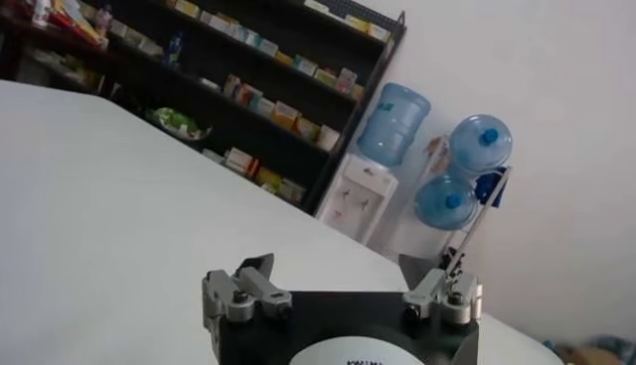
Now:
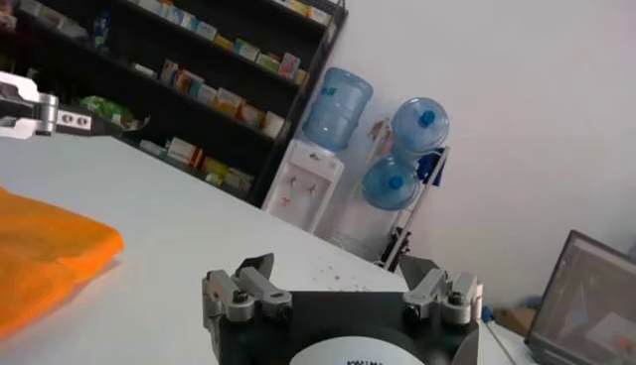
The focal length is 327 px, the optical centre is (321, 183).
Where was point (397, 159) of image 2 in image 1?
[453, 177]
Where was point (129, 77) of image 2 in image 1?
[196, 91]
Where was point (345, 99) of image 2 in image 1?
[401, 115]
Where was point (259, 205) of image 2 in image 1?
[311, 214]
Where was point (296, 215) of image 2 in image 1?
[348, 229]
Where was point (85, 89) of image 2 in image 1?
[159, 102]
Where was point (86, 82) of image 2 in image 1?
[159, 95]
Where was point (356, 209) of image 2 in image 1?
[408, 227]
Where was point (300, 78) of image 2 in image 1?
[357, 93]
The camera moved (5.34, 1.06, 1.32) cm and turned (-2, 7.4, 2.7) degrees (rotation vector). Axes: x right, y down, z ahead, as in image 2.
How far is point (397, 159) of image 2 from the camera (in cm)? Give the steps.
Same point in image 1: (453, 177)
Lens distortion: small
Corrected for the turn = (453, 177) rotated by (2, -7.4, -2.7) degrees = (406, 161)
Shift in x = 406 − 397 = 9 px, too small to triangulate
Estimated depth ≈ 172.7 cm
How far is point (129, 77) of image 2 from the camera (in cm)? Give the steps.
Same point in image 1: (196, 91)
Lens distortion: small
Corrected for the turn = (196, 91) rotated by (2, -7.4, -2.7) degrees = (138, 80)
Shift in x = 138 − 129 = 9 px, too small to triangulate
Estimated depth ≈ 199.6 cm
